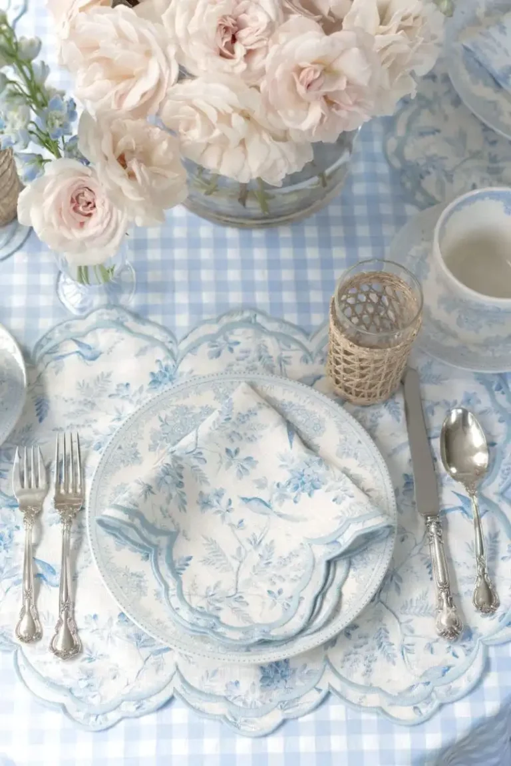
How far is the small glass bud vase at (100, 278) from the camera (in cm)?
87.0
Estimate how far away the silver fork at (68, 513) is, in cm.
76.0
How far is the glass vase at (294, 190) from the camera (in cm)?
85.5
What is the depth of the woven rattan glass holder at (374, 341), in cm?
76.7
